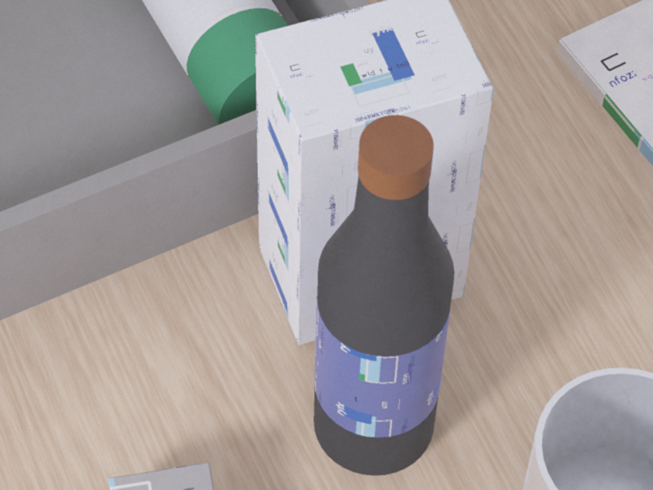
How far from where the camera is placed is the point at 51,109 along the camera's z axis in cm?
108.2

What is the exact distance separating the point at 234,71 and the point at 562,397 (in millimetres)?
255

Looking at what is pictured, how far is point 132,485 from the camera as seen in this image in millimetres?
920

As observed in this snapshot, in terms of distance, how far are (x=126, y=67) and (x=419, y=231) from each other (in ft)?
1.075

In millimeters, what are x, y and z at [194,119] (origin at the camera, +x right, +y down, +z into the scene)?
(-72, -68, 1080)

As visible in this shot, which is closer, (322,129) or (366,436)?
(322,129)

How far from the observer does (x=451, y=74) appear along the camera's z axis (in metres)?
0.881

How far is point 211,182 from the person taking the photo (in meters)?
1.005

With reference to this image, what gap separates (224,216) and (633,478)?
251 millimetres

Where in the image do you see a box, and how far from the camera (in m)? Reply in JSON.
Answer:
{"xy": [328, 118], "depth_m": 0.866}

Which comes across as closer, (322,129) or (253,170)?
(322,129)

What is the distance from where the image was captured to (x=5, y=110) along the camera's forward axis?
3.545 ft

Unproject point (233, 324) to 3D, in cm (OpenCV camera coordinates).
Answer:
(-4.8, 4.1, 101.1)

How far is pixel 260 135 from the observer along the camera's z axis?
3.106ft

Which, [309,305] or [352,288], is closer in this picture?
[352,288]

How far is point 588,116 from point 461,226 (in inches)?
6.30

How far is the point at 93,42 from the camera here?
1.108 m

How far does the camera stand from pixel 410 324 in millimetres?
851
